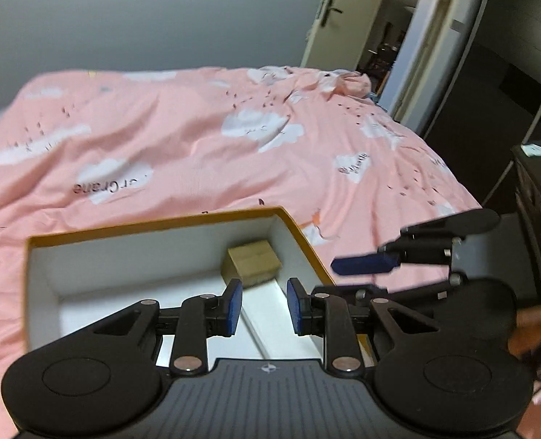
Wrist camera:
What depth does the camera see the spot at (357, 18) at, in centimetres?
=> Depth: 166.2 centimetres.
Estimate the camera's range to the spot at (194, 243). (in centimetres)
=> Roughly 30.4 centimetres from the viewpoint.
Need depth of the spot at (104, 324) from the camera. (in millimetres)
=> It's about 73 millimetres away.
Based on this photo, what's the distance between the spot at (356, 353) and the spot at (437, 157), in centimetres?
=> I'd say 102.5 centimetres.
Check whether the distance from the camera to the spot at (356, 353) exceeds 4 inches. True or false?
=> false
